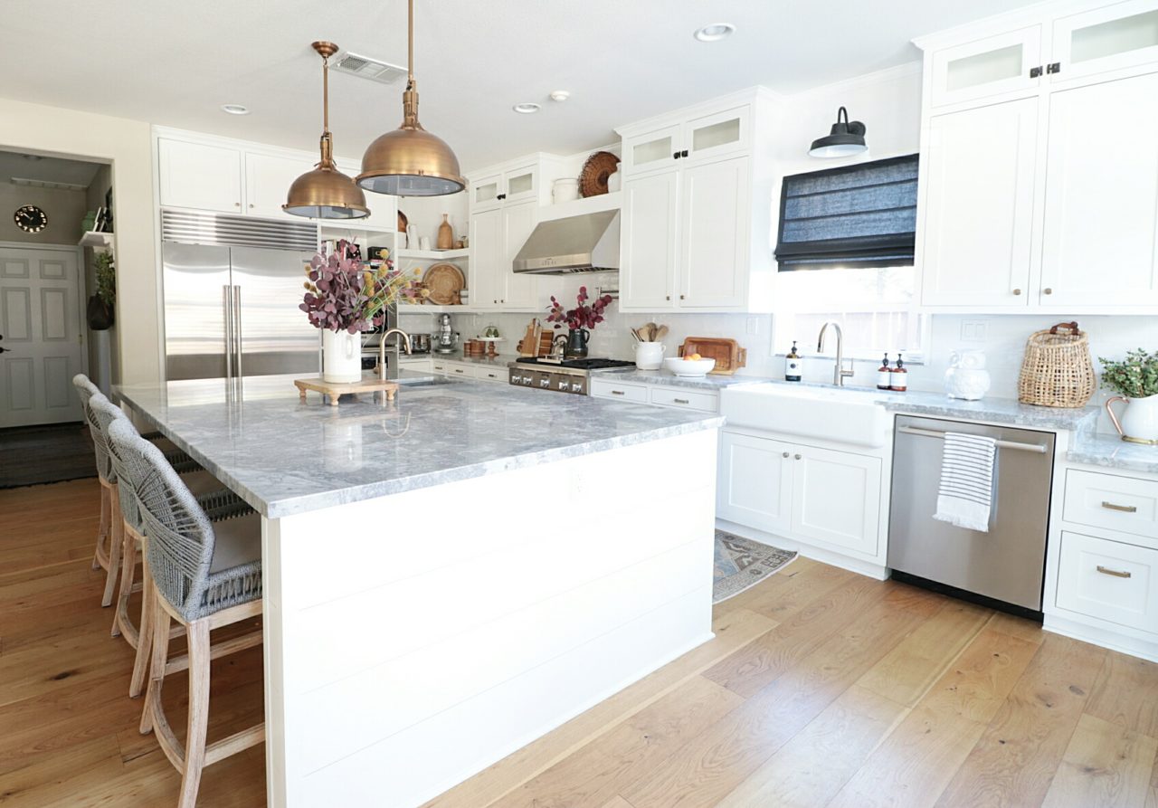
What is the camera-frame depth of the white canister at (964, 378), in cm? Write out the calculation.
Opposite edges: (967, 349), (967, 401)
Actual span across the line of sight ≈ 23.7 cm
Span in the image = 401 - 349 = 52 px
Focal length ≈ 670 px
Distance = focal length × actual span / span in the image = 670 × 23.7 / 52 = 305.4 cm
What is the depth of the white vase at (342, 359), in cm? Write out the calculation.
Opposite edges: (342, 330), (342, 383)
Actual span across the line of sight ≈ 21.6 cm
Span in the image = 383 - 330 = 53 px
Distance = focal length × actual span / span in the image = 670 × 21.6 / 53 = 273.1 cm
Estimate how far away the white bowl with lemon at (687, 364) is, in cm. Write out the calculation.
Opposite edges: (665, 364), (715, 364)
Actual span across the line of sight ≈ 30.9 cm
Span in the image = 715 - 665 = 50 px
Distance = focal length × actual span / span in the image = 670 × 30.9 / 50 = 414.1 cm
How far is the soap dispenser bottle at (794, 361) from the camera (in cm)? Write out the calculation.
Opposite edges: (793, 340), (793, 382)
Actual span across the line of sight ≈ 24.4 cm
Span in the image = 382 - 340 = 42 px
Distance = focal length × actual span / span in the image = 670 × 24.4 / 42 = 389.2 cm
